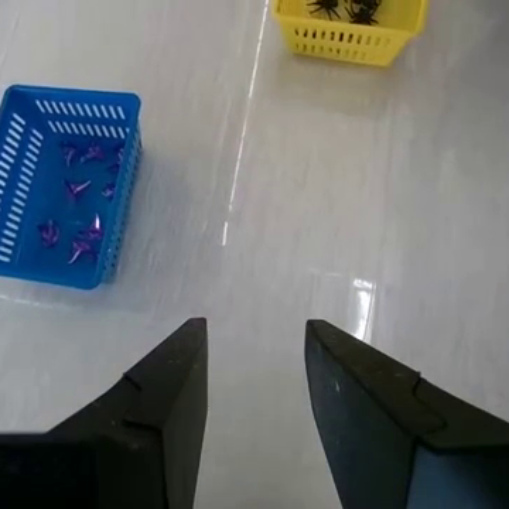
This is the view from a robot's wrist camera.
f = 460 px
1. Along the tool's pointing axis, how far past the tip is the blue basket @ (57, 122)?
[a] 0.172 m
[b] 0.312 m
b
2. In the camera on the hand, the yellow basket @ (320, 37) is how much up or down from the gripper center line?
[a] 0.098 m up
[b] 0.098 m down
a
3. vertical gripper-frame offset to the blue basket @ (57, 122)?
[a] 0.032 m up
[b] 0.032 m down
a
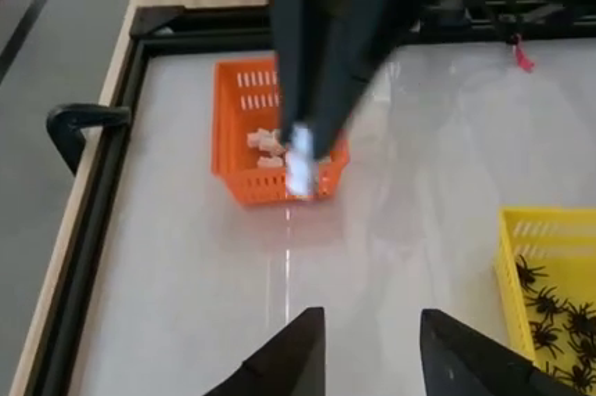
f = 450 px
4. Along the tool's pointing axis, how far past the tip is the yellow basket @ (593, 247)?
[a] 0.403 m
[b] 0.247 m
b
